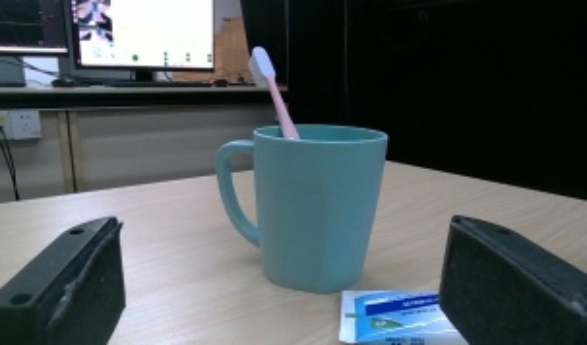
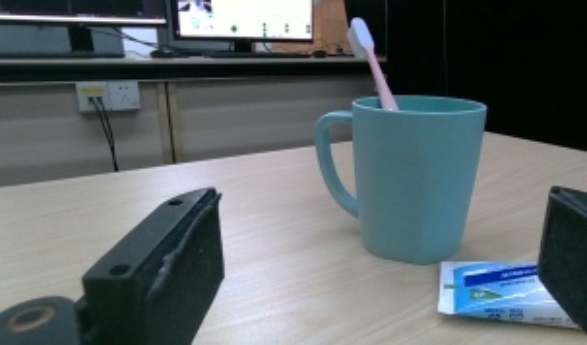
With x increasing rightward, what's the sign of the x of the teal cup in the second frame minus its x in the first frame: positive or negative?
Positive

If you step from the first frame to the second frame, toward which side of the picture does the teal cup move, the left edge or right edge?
Right edge

